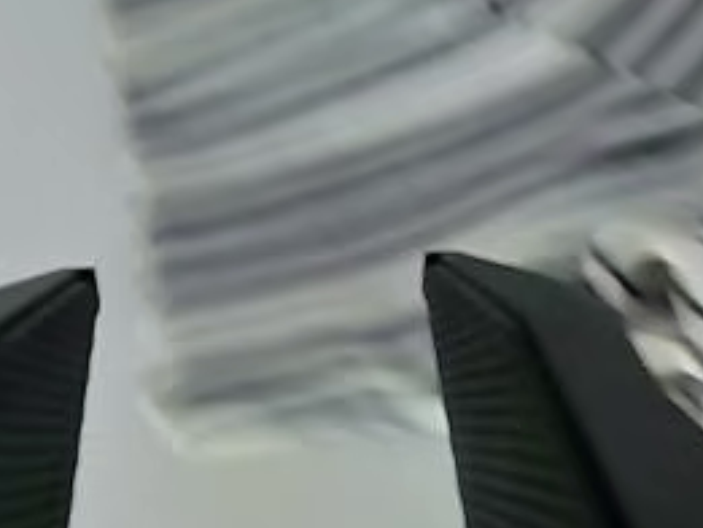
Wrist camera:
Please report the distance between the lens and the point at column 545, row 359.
0.071m.

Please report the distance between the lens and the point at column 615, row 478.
0.064m.

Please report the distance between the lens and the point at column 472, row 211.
0.184m.

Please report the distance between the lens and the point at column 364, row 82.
0.207m.

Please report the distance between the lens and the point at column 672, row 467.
0.067m.

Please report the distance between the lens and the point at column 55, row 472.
0.082m.

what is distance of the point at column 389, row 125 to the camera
0.199m.

